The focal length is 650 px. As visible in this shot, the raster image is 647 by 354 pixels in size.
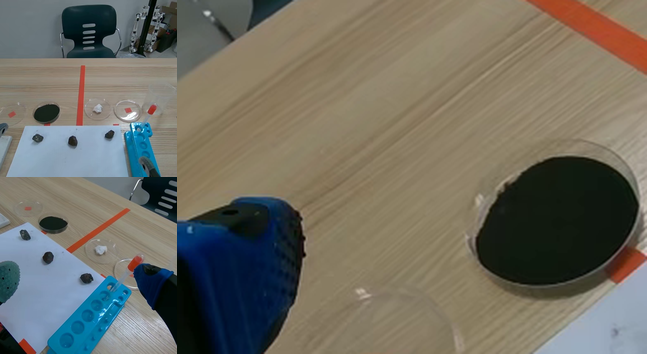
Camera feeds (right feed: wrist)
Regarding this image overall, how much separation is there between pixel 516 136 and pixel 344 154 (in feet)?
0.365

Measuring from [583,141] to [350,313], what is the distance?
153mm

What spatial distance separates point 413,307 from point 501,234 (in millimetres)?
57

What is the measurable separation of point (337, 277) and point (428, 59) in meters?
0.169

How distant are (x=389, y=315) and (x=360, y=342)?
0.063 feet

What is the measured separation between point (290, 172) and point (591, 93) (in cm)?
19.3

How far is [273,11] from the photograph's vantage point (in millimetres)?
1170

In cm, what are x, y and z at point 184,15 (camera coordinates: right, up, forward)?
(-36.4, 25.8, 111.5)

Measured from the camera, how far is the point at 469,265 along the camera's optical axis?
1.063ft

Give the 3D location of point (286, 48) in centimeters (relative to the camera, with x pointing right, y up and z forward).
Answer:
(-9.4, 9.7, 51.8)

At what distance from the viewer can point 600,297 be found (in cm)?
28.5

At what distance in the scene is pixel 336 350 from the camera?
0.324 meters

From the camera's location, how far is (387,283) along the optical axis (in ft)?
1.108

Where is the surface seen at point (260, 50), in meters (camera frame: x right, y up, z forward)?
(-0.117, 0.097, 0.530)

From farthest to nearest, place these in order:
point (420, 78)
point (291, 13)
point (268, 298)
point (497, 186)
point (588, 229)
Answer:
point (291, 13) → point (420, 78) → point (497, 186) → point (588, 229) → point (268, 298)

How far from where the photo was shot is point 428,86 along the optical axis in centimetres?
42.6

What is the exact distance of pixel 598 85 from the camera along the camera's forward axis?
1.209 ft

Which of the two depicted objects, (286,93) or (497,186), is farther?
(286,93)

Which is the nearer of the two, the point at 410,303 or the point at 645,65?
the point at 410,303

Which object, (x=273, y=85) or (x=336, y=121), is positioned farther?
(x=273, y=85)

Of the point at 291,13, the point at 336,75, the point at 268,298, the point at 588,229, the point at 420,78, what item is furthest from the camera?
the point at 291,13

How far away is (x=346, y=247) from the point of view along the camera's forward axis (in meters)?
0.365

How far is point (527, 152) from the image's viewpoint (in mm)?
357
